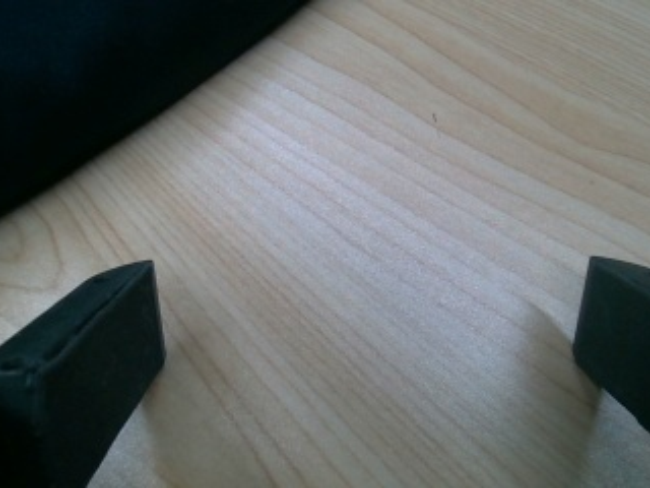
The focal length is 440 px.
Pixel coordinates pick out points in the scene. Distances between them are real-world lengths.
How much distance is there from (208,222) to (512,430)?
0.276ft

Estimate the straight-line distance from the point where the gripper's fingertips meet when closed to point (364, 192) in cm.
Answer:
2.1

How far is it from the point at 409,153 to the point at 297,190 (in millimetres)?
33

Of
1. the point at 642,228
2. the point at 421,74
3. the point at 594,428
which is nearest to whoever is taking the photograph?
the point at 594,428

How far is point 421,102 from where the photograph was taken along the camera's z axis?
0.13 m

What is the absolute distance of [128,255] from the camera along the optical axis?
109 mm

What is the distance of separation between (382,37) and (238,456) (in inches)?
5.04

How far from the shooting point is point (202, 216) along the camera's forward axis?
11.3cm

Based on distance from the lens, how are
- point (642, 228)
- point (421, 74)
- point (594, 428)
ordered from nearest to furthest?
point (594, 428) → point (642, 228) → point (421, 74)

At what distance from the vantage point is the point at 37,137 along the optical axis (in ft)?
0.35

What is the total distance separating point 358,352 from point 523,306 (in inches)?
1.57

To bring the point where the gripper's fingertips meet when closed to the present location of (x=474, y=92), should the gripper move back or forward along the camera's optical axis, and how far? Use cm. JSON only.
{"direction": "forward", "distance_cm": 2.0}

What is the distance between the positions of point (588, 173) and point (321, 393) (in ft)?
0.30

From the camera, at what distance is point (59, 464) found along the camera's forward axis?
5.5cm

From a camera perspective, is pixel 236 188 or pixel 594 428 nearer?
pixel 594 428

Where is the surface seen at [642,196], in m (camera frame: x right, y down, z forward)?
(0.084, -0.013, 0.115)

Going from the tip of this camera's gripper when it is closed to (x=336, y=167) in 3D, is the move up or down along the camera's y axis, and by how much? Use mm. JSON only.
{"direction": "up", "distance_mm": 27}

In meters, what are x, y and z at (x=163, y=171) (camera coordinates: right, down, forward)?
(-0.044, -0.020, 0.120)

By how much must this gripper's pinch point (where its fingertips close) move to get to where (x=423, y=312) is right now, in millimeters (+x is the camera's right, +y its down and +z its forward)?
(13, 9, -11)

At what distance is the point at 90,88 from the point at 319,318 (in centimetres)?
8.1

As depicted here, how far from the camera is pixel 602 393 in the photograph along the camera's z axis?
9.3 cm

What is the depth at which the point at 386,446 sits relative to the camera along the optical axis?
0.09m

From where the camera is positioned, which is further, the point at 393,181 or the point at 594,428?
the point at 393,181

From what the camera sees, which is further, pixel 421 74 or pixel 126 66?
pixel 421 74

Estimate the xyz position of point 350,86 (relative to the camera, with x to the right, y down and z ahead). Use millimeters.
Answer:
(8, -48, 134)

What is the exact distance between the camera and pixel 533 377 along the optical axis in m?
0.10

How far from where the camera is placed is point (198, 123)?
128 millimetres
